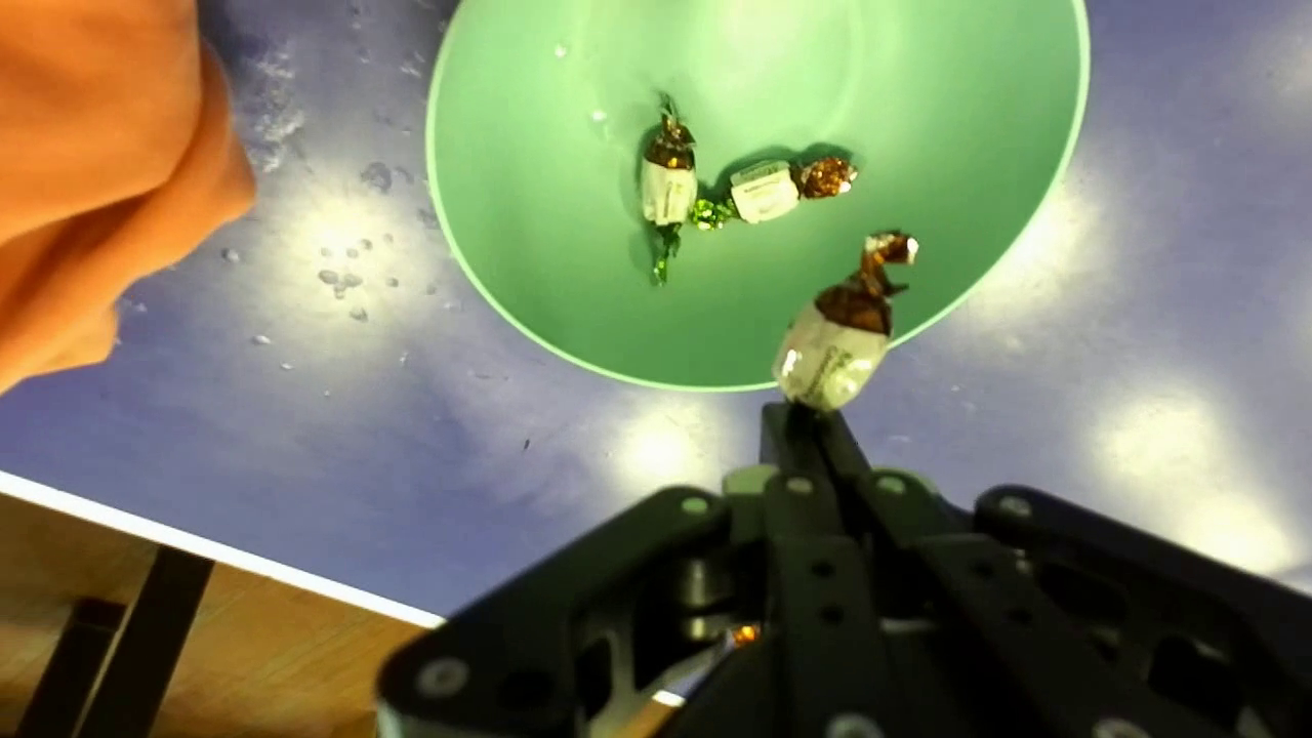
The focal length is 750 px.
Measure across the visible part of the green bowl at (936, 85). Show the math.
Real span ≈ 17.0 cm
Edge pixels: (434, 195), (1046, 195)
Span in pixels = 1046 - 434 = 612 px
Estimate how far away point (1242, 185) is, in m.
0.291
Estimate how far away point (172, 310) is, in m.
0.310
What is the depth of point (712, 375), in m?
0.256
